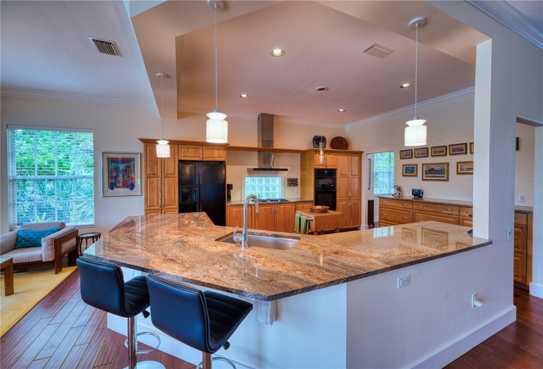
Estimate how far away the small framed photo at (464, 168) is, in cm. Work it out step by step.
Opposite edges: (456, 167), (473, 167)
Real size ≈ 29.4 cm
Apparent size = 473 - 456 = 17 px
Focal length ≈ 240 px
Depth = focal length × real size / apparent size = 240 × 29.4 / 17 = 415.1 cm
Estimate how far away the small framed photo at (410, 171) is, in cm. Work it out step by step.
Opposite edges: (402, 170), (417, 170)
Real size ≈ 32.7 cm
Apparent size = 417 - 402 = 15 px
Depth = focal length × real size / apparent size = 240 × 32.7 / 15 = 523.2 cm
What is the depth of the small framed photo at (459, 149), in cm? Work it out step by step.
Opposite edges: (448, 149), (467, 148)
Real size ≈ 34.0 cm
Apparent size = √((467 - 448)² + (149 - 148)²) = 19 px
Depth = focal length × real size / apparent size = 240 × 34.0 / 19 = 429.5 cm
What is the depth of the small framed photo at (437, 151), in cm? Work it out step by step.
Opposite edges: (430, 151), (447, 150)
Real size ≈ 31.8 cm
Apparent size = √((447 - 430)² + (151 - 150)²) = 17 px
Depth = focal length × real size / apparent size = 240 × 31.8 / 17 = 448.9 cm
